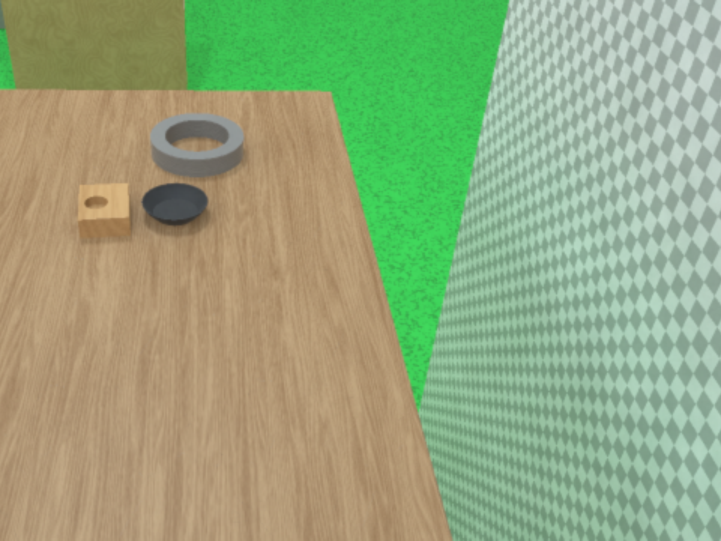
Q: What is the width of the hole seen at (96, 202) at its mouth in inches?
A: 1.0 inches
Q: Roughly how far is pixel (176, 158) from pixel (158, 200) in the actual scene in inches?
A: 2.6 inches
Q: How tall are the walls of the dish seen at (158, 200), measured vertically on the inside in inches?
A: 0.5 inches
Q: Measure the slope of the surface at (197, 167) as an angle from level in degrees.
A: 89 degrees
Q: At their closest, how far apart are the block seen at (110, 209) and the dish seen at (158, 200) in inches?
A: 0.5 inches
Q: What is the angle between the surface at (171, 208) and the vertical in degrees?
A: 89 degrees
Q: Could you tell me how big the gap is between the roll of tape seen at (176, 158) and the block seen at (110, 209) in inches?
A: 2.8 inches
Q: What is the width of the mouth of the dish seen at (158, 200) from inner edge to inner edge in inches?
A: 2.7 inches
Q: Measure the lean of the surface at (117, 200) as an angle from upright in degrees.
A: 90 degrees
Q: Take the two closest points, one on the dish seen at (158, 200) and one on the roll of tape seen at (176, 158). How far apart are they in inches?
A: 1.6 inches
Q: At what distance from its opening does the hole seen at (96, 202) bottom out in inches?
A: 0.4 inches
